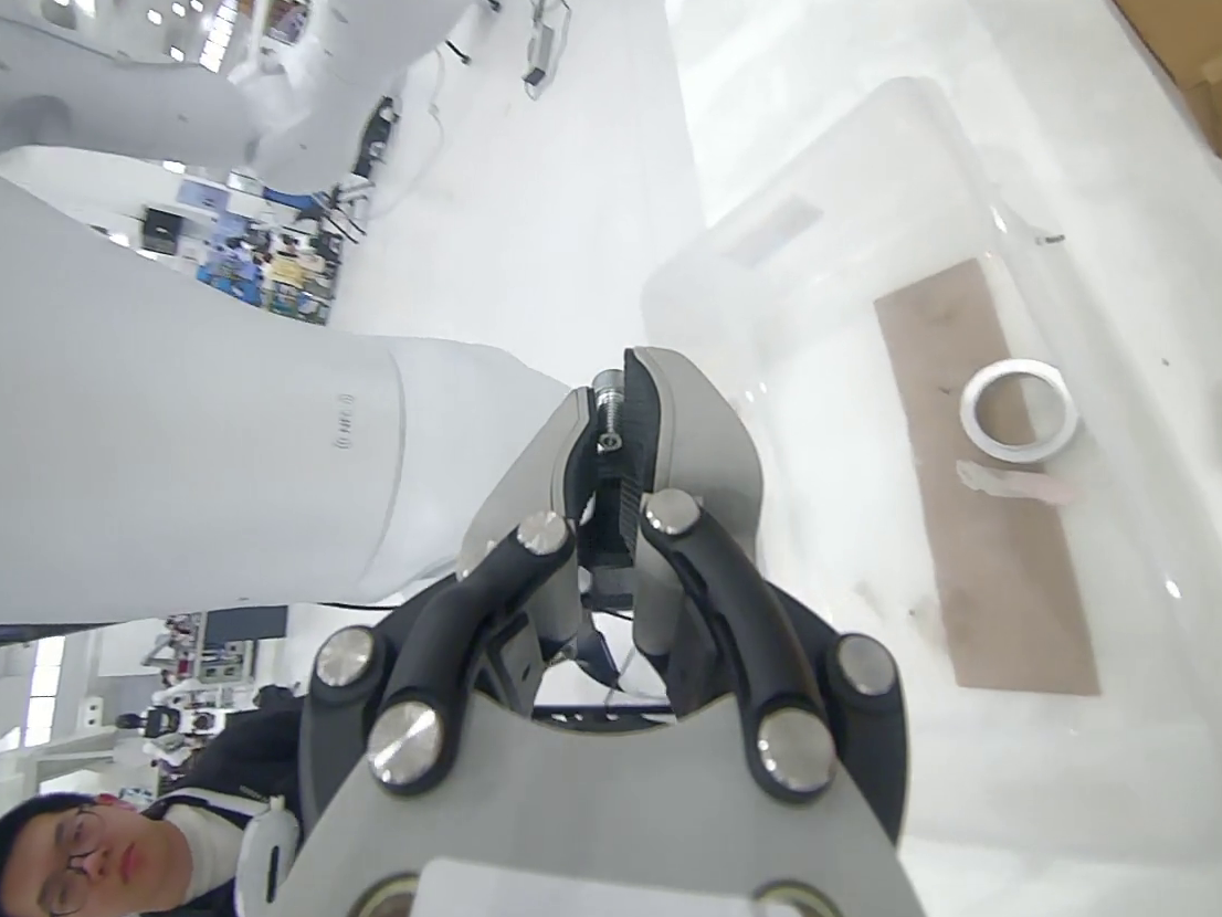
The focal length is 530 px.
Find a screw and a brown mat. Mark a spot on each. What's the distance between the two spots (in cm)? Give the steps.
Screw: pixel (610, 396), depth ≈ 12.6 cm
Brown mat: pixel (1007, 600), depth ≈ 24.9 cm
Offset across the image ≈ 21.9 cm
Depth offset = 24.9 - 12.6 = 12.3 cm
Total distance = √(offset across the image² + depth offset²) = √(21.9² + 12.3²) = 25.1 cm
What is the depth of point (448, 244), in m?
2.92
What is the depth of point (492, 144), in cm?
265.6
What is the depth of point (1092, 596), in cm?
22.4
